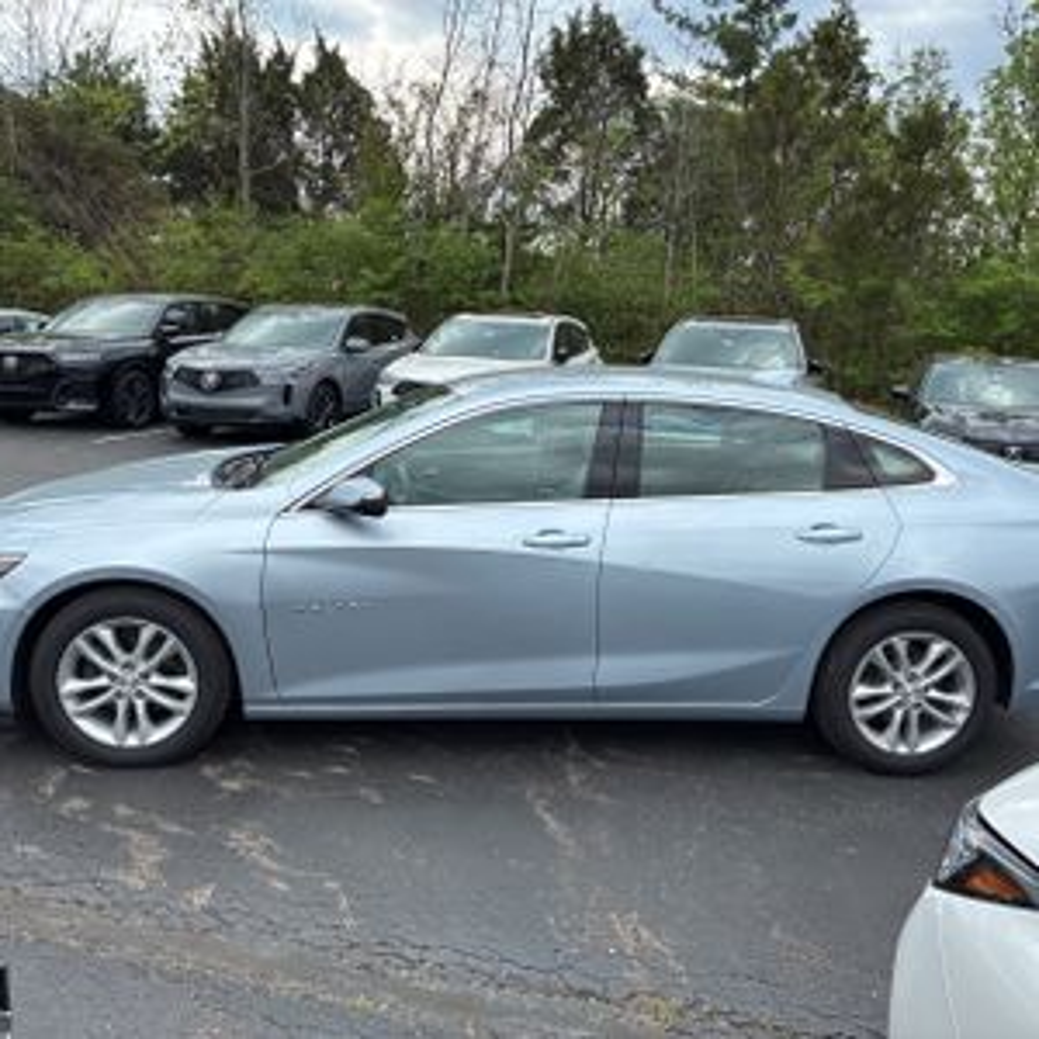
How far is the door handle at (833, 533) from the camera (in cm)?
369.0
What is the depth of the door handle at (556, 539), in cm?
362.2
